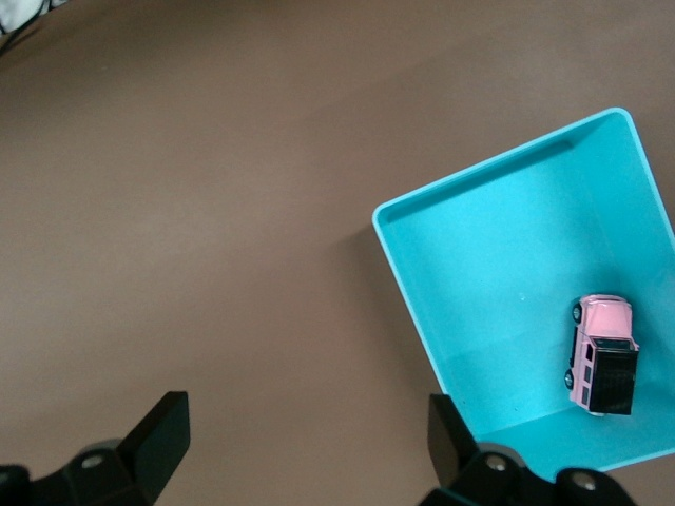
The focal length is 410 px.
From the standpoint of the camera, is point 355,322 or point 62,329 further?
point 62,329

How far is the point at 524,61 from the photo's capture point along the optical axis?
0.45m

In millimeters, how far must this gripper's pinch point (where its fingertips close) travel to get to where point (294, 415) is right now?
398

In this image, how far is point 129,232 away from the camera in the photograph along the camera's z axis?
1.738ft

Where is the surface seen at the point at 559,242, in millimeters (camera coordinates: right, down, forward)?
(254, -14, 470)

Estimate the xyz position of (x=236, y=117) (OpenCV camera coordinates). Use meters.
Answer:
(-0.126, -0.168, 0.497)

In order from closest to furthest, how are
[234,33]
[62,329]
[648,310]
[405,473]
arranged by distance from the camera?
[648,310], [234,33], [405,473], [62,329]

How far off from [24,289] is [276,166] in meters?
0.40

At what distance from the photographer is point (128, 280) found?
0.54 meters

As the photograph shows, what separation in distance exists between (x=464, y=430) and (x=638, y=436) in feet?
1.34

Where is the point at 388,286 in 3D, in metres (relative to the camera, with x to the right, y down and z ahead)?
(0.059, 0.038, 0.497)

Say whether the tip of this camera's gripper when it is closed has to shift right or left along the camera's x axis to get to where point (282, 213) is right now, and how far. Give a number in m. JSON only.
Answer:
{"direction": "left", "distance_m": 0.060}

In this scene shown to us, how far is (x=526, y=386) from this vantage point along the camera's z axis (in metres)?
0.49

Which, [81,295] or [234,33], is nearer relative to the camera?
[234,33]

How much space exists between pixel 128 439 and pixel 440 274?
41.5 centimetres

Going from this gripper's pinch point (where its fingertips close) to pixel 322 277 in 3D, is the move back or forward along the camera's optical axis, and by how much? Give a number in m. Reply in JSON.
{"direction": "forward", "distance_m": 0.342}

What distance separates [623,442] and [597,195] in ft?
0.85

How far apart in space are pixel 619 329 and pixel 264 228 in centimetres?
42.0

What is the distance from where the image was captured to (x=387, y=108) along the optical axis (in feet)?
1.56

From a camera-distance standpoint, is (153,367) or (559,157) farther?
(153,367)

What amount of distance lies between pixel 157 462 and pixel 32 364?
590mm

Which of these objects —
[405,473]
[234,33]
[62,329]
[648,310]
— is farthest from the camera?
[62,329]

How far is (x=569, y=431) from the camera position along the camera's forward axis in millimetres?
453

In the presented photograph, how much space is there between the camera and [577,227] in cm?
46.5

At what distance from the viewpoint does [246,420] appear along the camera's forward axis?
0.54m

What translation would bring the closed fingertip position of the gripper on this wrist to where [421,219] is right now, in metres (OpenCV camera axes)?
(0.108, -0.101, 0.321)

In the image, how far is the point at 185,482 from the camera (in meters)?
0.56
